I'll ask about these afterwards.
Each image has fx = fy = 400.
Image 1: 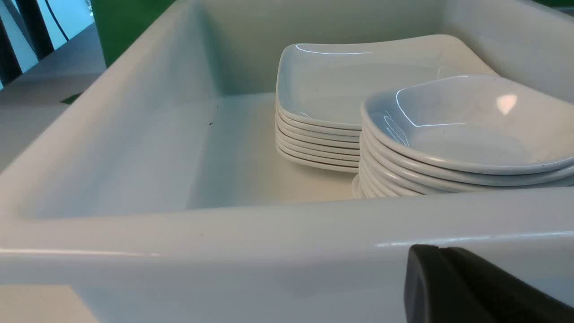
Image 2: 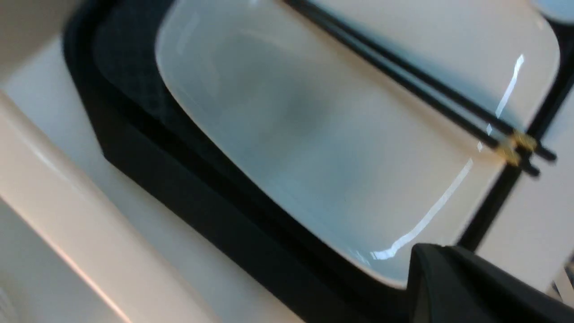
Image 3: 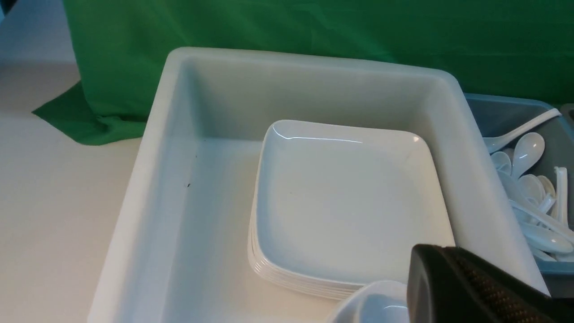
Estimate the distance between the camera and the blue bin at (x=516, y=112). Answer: 66.6 cm.
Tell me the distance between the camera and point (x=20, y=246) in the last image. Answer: 50.1 cm.
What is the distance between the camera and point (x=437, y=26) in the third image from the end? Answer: 57.7 cm.
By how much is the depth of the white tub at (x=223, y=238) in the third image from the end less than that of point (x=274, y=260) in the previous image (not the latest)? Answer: 10.5 cm.
